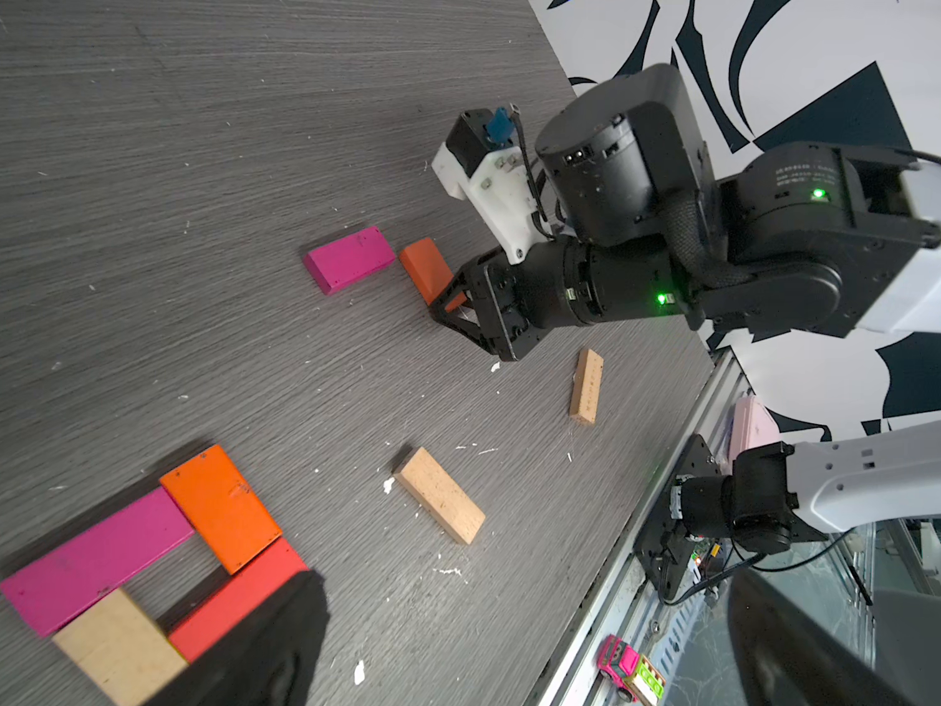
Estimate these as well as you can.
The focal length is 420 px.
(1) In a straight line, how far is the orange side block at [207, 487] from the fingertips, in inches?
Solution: 8 in away.
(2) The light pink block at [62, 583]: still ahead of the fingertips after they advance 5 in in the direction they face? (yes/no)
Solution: no
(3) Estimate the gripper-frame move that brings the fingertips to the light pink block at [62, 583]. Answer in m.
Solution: The gripper should go 0.20 m to the left, 0.08 m down and 0.06 m forward.
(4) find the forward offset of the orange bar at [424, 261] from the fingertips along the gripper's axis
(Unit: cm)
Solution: It's 29 cm.
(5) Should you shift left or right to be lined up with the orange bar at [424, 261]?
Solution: The answer is left.
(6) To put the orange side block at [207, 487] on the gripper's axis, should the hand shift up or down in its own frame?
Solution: It's down.
